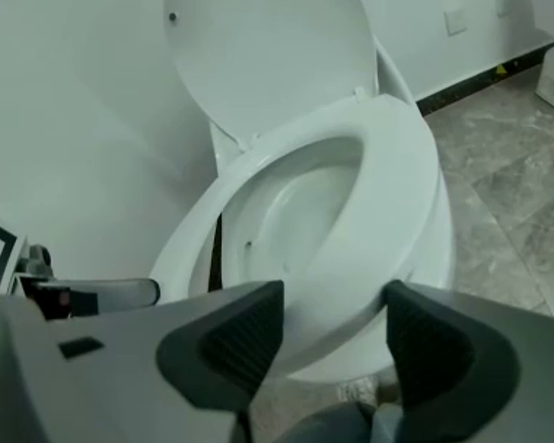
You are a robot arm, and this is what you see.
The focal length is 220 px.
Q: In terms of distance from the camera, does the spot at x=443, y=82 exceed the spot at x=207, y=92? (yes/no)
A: Yes
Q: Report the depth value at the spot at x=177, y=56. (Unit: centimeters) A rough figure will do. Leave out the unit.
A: 35
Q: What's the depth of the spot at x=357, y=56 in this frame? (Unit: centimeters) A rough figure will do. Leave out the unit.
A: 28
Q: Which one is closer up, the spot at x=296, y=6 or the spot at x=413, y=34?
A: spot at x=296, y=6
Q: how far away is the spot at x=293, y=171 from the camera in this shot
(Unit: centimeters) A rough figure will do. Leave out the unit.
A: 44
